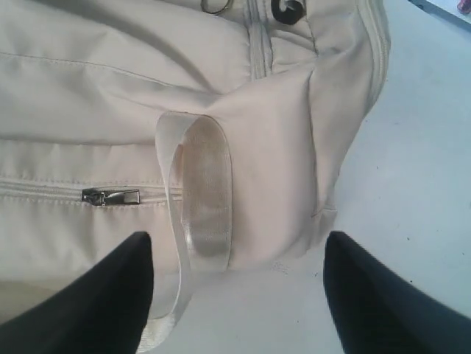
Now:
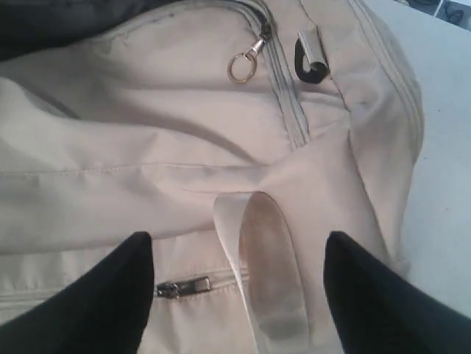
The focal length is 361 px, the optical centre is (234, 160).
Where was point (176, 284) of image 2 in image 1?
[103, 192]
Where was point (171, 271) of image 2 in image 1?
[100, 178]
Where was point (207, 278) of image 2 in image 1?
[137, 191]
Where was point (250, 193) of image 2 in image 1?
[197, 116]
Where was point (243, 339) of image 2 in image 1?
[165, 256]
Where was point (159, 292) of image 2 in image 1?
[84, 197]
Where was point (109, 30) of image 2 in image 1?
out of view
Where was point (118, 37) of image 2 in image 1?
out of view
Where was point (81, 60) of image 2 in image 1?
out of view
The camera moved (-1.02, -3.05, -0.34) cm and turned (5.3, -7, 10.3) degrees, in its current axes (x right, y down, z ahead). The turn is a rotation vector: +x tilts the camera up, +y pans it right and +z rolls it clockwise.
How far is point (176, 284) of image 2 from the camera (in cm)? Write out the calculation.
Match in image 1: (103, 192)
Lens distortion: small
With the camera's turn undone = (103, 192) rotated by (-5.3, 7, -10.3) degrees = (160, 243)
Parallax in y = 243 - 284 = -41 px
Pixels from centre = 243 - 160 = 83 px
Depth = (focal length * move down - pixels from centre * move ahead) / parallax = (361 * (-3.05) - 83 * (-0.34)) / (-41) = (-1101.05 - (-28.22)) / (-41) = -1072.83 / (-41) = 26.2 cm
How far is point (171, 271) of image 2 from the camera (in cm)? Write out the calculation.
Match in image 1: (100, 178)
Lens distortion: small
With the camera's turn undone = (100, 178) rotated by (-5.3, 7, -10.3) degrees = (155, 230)
Parallax in y = 230 - 271 = -41 px
Pixels from centre = 230 - 160 = 70 px
Depth = (focal length * move down - pixels from centre * move ahead) / parallax = (361 * (-3.05) - 70 * (-0.34)) / (-41) = (-1101.05 - (-23.8)) / (-41) = -1077.25 / (-41) = 26.3 cm
